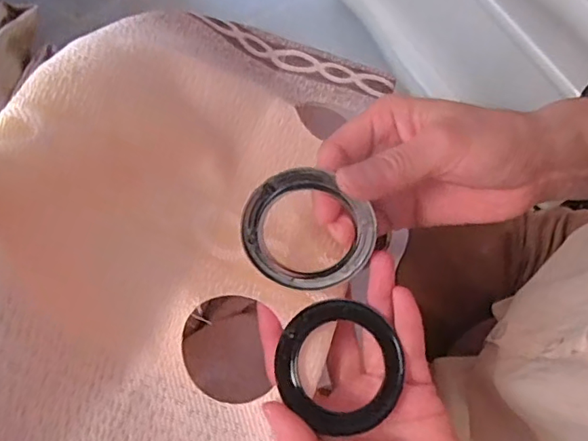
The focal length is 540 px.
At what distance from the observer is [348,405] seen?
10.66 inches

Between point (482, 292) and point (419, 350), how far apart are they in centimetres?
18.2

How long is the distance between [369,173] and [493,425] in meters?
0.213

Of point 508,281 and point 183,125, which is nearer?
point 183,125

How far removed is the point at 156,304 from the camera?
0.267 meters

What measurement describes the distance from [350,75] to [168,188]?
165mm

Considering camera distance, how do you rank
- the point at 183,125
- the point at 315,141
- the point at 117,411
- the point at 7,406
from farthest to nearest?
1. the point at 315,141
2. the point at 183,125
3. the point at 117,411
4. the point at 7,406

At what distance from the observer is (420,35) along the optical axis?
87.7 centimetres

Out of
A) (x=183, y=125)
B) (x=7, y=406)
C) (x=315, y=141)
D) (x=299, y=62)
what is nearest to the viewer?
(x=7, y=406)

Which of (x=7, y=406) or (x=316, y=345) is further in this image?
(x=316, y=345)

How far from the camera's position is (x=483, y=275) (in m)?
0.418

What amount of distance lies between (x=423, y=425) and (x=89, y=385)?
16.1 cm

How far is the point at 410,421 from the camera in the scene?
265 millimetres

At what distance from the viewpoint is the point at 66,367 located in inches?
9.36

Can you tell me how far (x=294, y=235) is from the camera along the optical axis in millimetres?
299

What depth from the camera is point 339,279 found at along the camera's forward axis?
0.270m

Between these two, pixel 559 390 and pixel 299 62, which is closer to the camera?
pixel 559 390

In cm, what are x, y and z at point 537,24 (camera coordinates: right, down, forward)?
(28.3, -22.7, 62.3)

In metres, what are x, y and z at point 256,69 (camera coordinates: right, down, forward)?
(-0.024, -0.099, 0.358)

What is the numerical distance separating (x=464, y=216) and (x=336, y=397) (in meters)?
0.117

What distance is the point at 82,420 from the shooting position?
24.4cm

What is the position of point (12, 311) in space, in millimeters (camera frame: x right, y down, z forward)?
(-106, 34, 206)

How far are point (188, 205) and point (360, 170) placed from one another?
0.307ft
